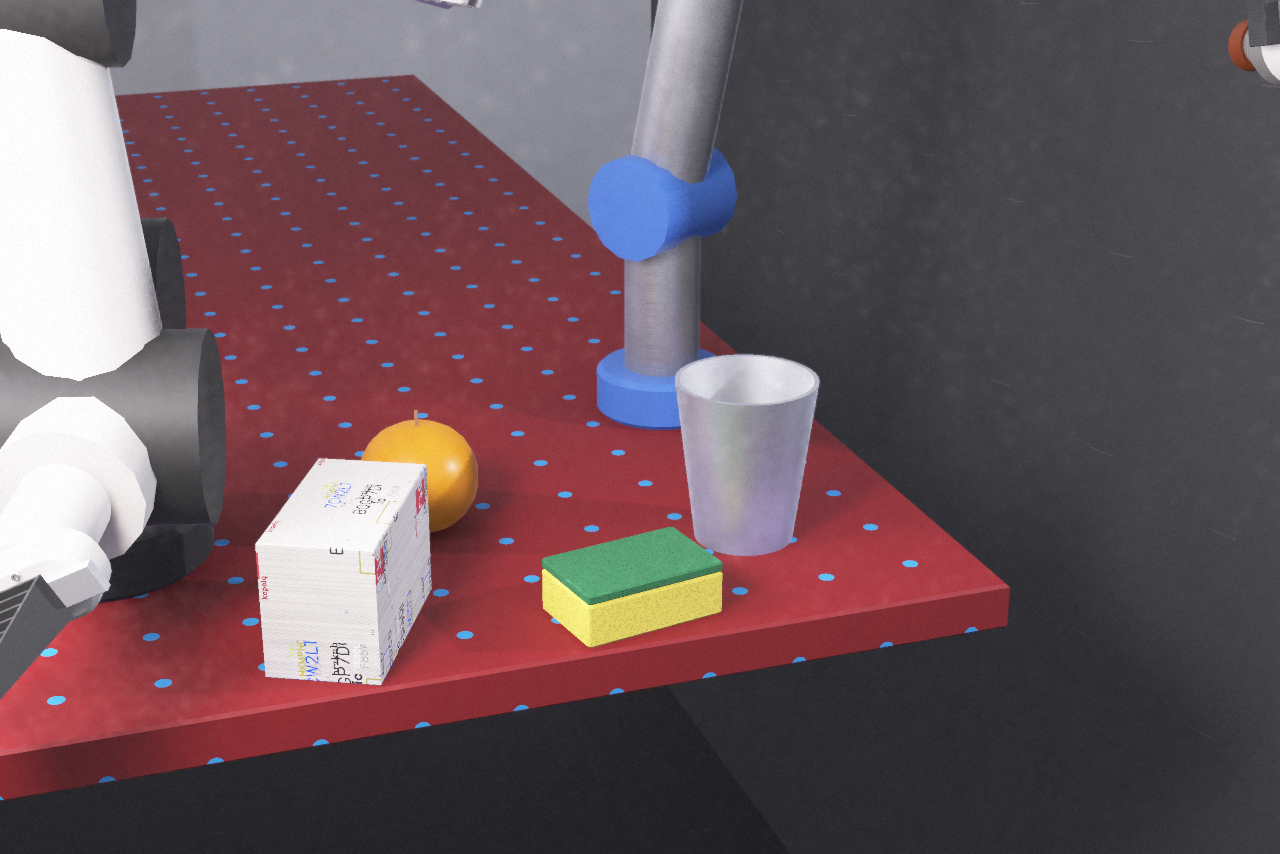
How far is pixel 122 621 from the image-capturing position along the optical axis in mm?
1158

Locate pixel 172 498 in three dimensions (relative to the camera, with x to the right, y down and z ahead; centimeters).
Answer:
(-24.7, 3.8, 105.2)

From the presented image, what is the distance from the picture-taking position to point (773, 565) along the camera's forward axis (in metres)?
1.23

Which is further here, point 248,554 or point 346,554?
point 248,554

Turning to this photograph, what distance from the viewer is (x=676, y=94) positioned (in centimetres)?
134.7

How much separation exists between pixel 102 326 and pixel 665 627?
14.11 inches

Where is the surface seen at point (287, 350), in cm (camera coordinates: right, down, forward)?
(-28.2, -6.1, 158.9)

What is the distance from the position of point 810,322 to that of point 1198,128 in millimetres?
794

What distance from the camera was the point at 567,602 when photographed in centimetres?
113.9

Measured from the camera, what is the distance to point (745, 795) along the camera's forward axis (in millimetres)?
2667

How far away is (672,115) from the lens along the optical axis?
4.445 ft

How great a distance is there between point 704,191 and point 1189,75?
1.341 ft

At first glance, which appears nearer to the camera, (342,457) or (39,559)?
(39,559)

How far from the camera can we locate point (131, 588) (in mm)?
1180

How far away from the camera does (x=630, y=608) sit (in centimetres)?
113.1

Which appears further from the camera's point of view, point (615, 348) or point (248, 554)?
point (615, 348)

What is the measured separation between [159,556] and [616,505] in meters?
0.30
